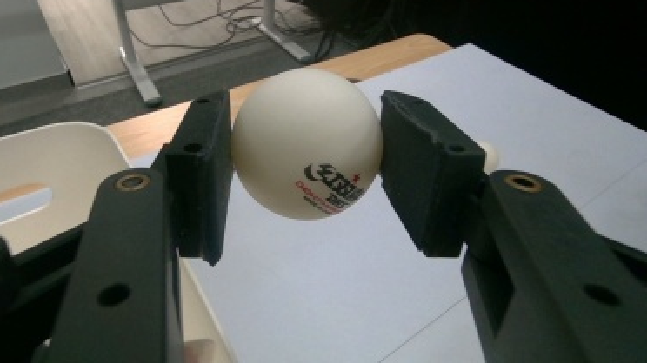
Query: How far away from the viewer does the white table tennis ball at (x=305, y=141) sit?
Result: 102 mm
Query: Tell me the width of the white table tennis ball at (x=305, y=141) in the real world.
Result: 45 mm
